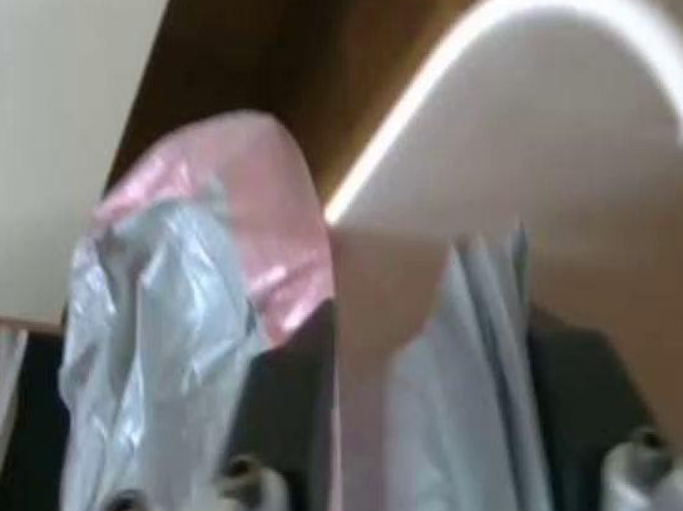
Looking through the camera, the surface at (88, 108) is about 375 millimetres away.
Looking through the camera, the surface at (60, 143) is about 391 millimetres away.
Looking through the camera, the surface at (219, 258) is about 163 millimetres away.
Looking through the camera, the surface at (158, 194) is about 185 millimetres away.
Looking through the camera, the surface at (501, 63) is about 122 millimetres away.
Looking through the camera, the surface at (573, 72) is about 123 millimetres away.
